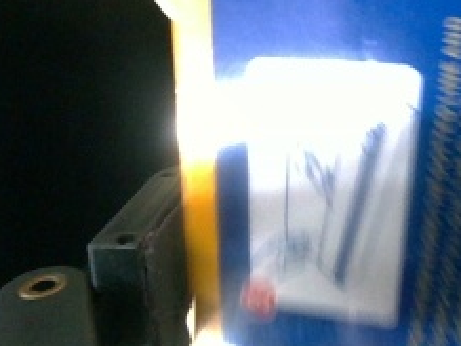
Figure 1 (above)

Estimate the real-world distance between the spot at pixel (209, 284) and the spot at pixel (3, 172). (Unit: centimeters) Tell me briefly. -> approx 84.0 centimeters
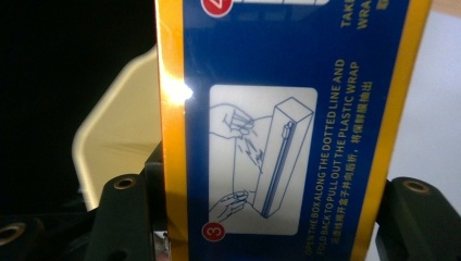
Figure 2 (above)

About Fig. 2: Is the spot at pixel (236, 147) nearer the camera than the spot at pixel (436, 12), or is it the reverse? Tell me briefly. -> Closer: the spot at pixel (236, 147)
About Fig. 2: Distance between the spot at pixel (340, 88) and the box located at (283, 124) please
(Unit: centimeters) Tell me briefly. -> ~1.7 centimeters
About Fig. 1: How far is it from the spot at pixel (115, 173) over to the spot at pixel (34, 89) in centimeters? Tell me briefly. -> Just about 19.1 centimeters.
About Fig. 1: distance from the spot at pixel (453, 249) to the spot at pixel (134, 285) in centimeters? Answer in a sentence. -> My estimate is 4.9 centimeters.
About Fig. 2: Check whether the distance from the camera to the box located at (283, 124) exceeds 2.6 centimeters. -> Yep
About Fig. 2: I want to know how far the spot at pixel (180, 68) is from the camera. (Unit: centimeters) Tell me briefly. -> Somewhere near 6.1 centimeters.
